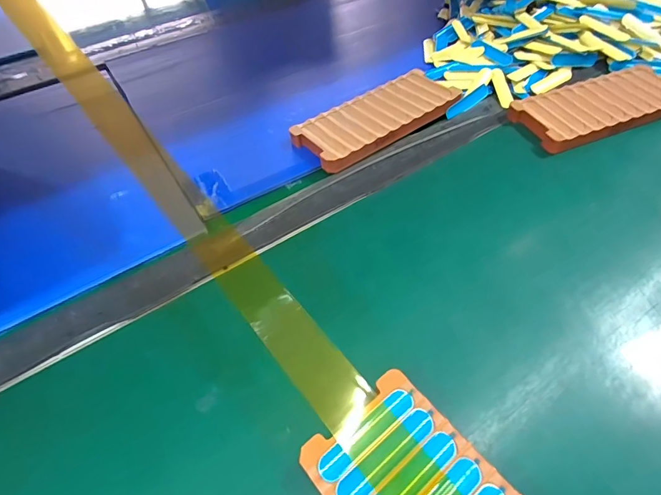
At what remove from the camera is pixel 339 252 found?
0.32 metres

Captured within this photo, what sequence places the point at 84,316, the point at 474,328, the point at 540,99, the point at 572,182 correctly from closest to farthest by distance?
the point at 474,328 < the point at 84,316 < the point at 572,182 < the point at 540,99

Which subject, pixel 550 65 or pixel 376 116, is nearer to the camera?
pixel 376 116

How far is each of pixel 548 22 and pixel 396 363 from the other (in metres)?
0.49

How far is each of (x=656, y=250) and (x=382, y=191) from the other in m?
0.22

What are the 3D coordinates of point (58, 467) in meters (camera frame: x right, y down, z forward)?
(-0.157, 0.128, 0.245)

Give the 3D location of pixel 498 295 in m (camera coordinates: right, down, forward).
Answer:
(0.121, 0.034, 0.282)

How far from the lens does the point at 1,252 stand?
353mm

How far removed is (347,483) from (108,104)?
332 millimetres

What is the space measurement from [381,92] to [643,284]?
12.15 inches

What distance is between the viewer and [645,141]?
1.227 ft

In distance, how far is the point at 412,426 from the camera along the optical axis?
218mm

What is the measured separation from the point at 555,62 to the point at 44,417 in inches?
22.86

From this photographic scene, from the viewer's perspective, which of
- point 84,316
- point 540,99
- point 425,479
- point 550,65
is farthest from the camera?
point 550,65

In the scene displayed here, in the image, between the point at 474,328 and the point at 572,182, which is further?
the point at 572,182

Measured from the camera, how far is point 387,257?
0.31m

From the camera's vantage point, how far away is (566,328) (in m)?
0.26

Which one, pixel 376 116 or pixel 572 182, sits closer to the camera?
pixel 572 182

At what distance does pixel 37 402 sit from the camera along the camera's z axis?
266 mm

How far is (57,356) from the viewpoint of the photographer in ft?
0.92

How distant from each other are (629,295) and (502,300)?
0.285 ft

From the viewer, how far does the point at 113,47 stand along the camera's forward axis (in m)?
0.62

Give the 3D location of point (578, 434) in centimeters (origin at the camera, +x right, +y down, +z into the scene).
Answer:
(14.1, 10.6, 22.1)
